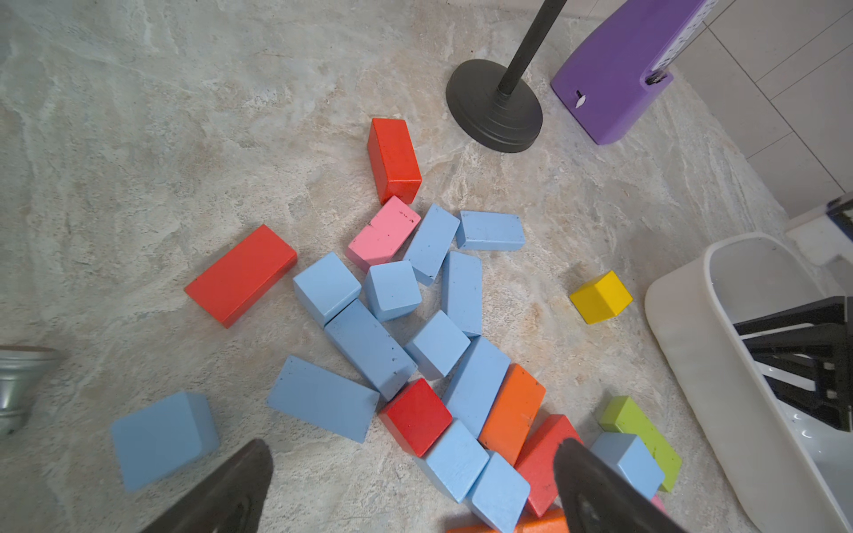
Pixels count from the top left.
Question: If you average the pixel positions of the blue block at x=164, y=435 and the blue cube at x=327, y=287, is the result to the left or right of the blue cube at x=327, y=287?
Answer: left

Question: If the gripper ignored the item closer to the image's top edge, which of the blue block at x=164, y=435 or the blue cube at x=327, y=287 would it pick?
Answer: the blue block

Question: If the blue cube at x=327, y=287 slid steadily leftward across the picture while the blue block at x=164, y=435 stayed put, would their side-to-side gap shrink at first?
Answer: yes

